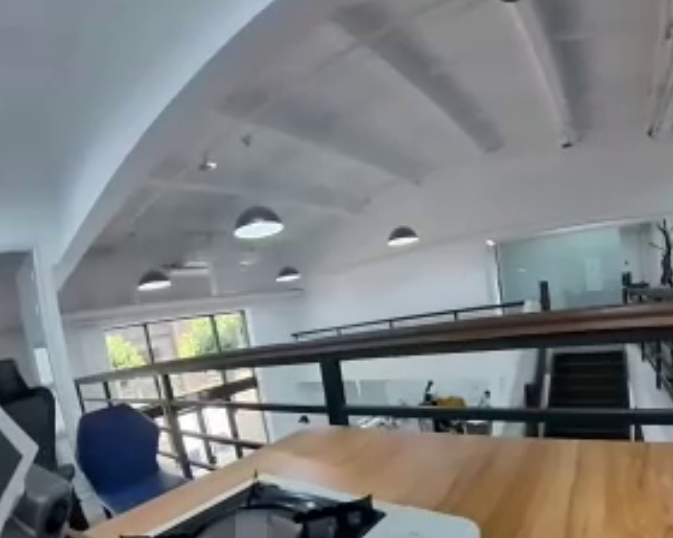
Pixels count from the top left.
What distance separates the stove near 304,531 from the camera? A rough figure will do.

11 inches

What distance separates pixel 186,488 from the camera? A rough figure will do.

24 inches

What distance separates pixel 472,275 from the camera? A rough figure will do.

256 inches

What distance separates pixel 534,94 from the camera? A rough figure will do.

177 inches

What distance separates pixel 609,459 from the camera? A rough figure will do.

18 inches

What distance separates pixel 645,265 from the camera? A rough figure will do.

210 inches

